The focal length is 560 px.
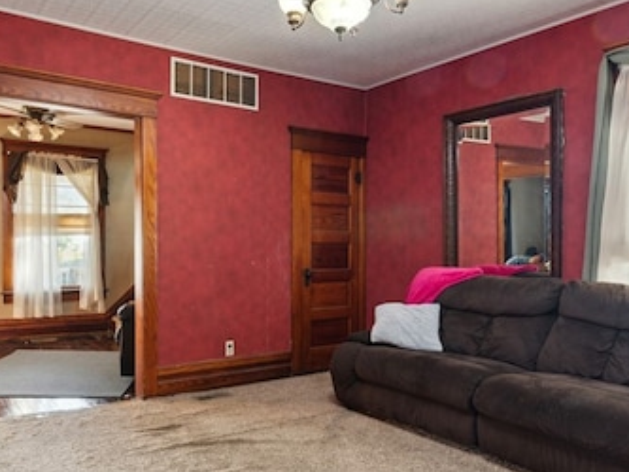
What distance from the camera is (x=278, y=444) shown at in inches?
133

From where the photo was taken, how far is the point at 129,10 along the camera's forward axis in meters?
3.72

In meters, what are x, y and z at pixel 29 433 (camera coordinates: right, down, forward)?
(-1.84, 1.27, 3.39)

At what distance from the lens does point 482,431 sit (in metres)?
3.29

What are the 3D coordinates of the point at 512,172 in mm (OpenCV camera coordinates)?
(1616, -527, 4832)

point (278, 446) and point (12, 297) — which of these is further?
point (12, 297)

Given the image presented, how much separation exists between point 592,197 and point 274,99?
2721 mm

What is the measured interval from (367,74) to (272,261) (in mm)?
2005

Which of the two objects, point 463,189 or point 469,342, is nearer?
point 469,342

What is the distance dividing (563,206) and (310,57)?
2336 mm

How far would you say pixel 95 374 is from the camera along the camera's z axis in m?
5.05

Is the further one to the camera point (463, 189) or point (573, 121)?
point (463, 189)

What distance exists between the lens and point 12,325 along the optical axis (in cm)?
653

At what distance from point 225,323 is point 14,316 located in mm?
3447

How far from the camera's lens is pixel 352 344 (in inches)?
167

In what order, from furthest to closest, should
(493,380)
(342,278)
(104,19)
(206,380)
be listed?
1. (342,278)
2. (206,380)
3. (104,19)
4. (493,380)

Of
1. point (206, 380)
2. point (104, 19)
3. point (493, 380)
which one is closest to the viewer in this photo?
point (493, 380)

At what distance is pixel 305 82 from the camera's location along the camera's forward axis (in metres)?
5.39

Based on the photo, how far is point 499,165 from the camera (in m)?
4.93

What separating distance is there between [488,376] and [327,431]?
106cm

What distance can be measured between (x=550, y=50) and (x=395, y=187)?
1.79 metres

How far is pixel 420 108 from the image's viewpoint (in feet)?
17.5

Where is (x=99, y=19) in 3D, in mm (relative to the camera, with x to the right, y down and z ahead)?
(-1567, -1571, 3862)
